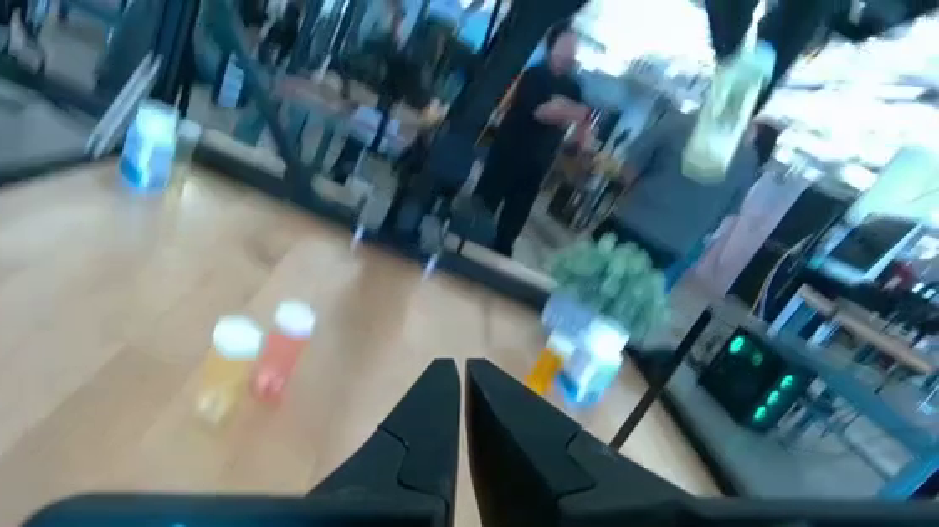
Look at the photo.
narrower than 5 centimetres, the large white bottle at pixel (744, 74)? Yes
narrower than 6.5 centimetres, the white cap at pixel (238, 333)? Yes
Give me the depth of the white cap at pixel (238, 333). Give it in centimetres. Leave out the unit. 30.2
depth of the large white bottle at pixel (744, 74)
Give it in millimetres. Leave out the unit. 287
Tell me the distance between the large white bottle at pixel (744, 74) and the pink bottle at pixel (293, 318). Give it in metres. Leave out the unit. 0.294
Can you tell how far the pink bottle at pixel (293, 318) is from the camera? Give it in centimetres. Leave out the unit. 35.0
